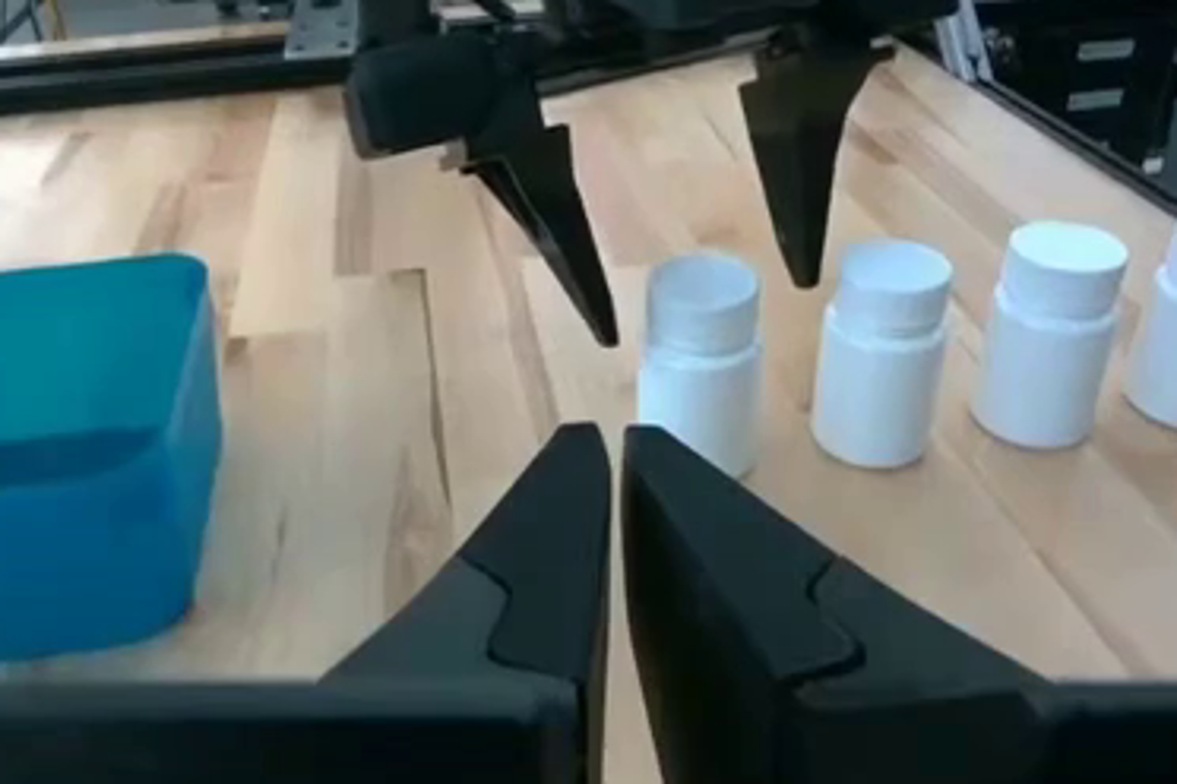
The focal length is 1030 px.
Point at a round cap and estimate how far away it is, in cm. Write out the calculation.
Position in the image: (707, 282)
Edges: (650, 303), (757, 303)
Apparent span = 757 - 650 = 107 px
Physical span ≈ 3.3 cm
Distance = focal length * physical span / apparent span = 1030 * 3.3 / 107 = 31.8 cm
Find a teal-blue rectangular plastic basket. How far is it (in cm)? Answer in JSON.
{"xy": [45, 365], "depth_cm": 38.2}
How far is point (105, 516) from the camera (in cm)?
27.6
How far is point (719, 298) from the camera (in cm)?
31.7
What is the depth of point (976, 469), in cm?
35.0
